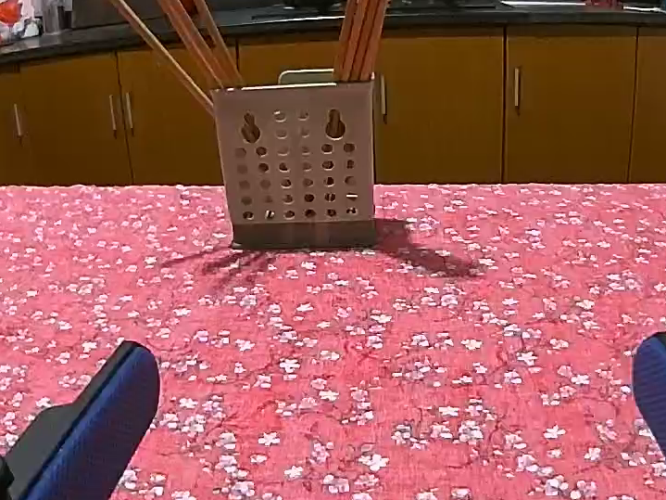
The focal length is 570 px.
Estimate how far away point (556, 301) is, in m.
0.394
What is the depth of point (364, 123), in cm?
45.3
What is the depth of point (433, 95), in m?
1.595
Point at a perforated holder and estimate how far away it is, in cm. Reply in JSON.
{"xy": [293, 142], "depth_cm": 45.6}
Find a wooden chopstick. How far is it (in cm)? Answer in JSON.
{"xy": [190, 42], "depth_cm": 41.5}
